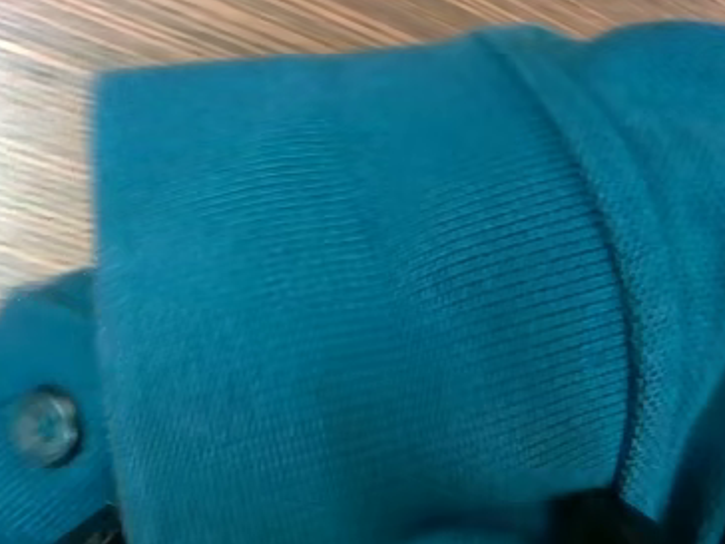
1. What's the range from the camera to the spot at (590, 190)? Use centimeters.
about 9.0 centimeters
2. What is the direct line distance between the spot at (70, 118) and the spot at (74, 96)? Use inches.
about 0.2 inches
